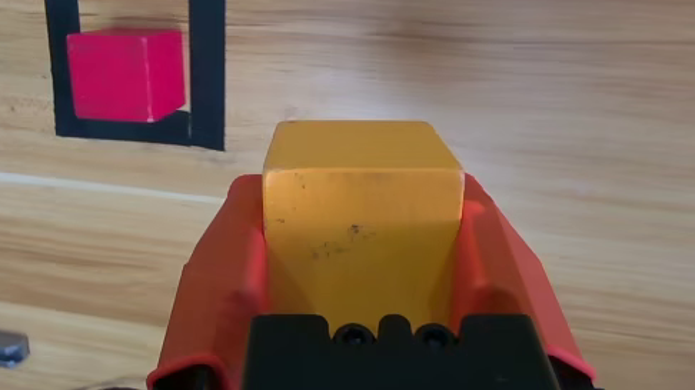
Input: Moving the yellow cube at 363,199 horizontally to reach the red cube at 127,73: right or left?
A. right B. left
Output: B
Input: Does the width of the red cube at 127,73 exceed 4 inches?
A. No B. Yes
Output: A
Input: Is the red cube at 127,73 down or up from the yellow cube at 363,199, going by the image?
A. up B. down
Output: A
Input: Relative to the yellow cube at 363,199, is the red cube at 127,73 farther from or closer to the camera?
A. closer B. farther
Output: B
